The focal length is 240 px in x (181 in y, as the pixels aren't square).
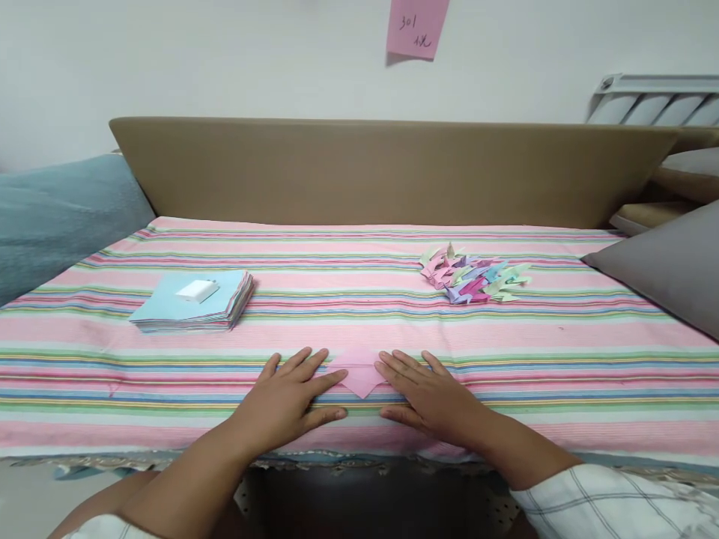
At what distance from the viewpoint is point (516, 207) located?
0.754 meters

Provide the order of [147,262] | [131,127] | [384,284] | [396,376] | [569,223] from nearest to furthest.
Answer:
1. [396,376]
2. [384,284]
3. [147,262]
4. [131,127]
5. [569,223]

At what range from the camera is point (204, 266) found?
1.818 ft

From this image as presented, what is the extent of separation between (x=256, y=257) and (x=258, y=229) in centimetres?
18.4

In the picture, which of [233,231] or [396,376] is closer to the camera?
[396,376]

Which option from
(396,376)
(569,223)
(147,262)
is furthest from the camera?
(569,223)

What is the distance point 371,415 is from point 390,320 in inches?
6.94

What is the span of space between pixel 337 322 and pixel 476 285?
26.9 cm

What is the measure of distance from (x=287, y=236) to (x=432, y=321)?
1.589 feet

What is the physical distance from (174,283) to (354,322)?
1.079ft

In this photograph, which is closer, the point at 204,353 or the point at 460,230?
the point at 204,353

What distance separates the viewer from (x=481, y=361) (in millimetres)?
360

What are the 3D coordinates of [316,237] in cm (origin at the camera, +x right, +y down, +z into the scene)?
(-12.1, -11.9, 67.5)

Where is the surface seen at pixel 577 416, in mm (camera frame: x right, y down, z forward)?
(266, 239, 295)

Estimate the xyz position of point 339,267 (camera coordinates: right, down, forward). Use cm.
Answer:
(-4.7, -0.7, 55.1)

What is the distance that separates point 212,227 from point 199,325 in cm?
49.3

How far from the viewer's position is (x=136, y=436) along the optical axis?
28.1cm

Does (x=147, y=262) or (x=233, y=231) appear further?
(x=233, y=231)

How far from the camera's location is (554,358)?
1.185ft

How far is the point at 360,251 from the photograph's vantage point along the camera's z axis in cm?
62.7

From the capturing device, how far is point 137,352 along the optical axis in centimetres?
35.3

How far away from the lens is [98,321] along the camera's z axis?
0.398 m

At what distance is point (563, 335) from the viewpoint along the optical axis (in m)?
0.388
